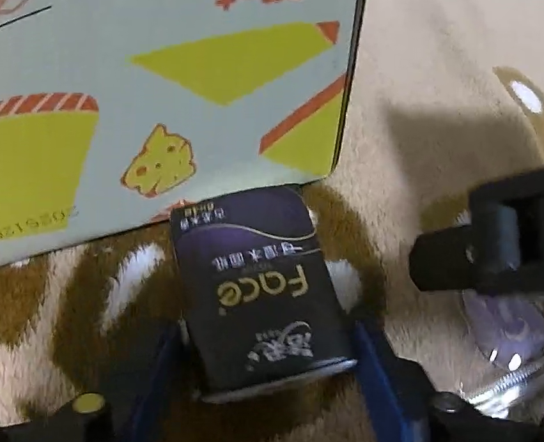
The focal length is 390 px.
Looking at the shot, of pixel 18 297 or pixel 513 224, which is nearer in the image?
pixel 513 224

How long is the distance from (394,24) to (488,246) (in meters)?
0.240

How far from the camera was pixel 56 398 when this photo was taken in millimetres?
108

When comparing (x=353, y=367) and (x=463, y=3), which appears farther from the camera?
(x=463, y=3)

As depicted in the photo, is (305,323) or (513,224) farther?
(305,323)

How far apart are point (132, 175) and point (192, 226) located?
0.083 feet

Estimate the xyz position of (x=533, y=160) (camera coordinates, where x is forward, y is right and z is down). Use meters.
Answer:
(0.175, 0.139, -0.033)

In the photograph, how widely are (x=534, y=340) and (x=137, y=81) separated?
0.157 m

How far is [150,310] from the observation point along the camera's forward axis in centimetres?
12.9

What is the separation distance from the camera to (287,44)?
0.329 feet

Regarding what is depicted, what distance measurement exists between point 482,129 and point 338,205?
10.1cm

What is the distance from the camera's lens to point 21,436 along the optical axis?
0.065 m

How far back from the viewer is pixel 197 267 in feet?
0.387

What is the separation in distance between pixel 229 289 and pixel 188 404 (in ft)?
0.132

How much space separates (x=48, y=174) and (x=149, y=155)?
0.032 m

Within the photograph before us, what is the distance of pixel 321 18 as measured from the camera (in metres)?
0.097

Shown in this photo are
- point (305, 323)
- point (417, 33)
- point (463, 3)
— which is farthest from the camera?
point (463, 3)

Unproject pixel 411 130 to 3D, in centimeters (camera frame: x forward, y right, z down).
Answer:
(18.1, 6.8, -4.4)

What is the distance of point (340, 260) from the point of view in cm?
14.0

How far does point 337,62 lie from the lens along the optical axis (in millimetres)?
111

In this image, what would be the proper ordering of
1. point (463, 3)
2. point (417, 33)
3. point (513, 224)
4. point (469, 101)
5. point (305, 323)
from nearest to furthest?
point (513, 224) → point (305, 323) → point (469, 101) → point (417, 33) → point (463, 3)

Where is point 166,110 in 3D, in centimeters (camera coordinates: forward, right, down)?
(10.4, -2.9, -3.1)

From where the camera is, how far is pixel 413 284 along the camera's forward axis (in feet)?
0.446
